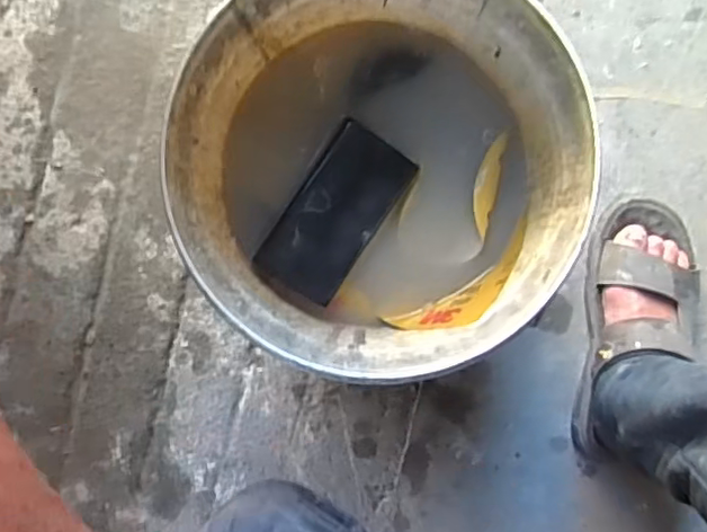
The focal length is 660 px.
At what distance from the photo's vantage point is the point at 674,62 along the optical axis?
63.6 centimetres

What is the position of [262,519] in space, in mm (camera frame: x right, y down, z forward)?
(-66, 185, 485)

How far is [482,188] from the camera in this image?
0.520 metres

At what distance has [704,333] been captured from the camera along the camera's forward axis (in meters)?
0.658

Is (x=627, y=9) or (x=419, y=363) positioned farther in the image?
(x=627, y=9)

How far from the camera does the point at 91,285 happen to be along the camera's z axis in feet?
2.144

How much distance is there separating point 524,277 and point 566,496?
0.336 metres

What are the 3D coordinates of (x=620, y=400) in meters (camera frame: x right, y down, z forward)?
(0.220, 0.111, 0.546)

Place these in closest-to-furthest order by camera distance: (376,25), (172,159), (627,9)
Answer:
(172,159)
(376,25)
(627,9)

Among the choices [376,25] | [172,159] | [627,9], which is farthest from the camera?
[627,9]

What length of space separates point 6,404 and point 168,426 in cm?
16.0

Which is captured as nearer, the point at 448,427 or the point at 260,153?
the point at 260,153

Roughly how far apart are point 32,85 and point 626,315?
605 millimetres

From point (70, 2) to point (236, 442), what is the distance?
0.458m

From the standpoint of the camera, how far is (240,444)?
0.663 meters

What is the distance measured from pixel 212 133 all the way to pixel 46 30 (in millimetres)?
290

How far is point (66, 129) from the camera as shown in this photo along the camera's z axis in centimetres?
64.7

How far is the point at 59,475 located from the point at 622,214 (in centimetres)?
60.6

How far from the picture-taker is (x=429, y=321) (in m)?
0.508

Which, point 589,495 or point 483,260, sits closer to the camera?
point 483,260

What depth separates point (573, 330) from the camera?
0.658 metres

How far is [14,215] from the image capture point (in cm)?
65.1

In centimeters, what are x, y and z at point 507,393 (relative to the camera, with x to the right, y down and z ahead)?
(15.3, 12.7, 66.2)
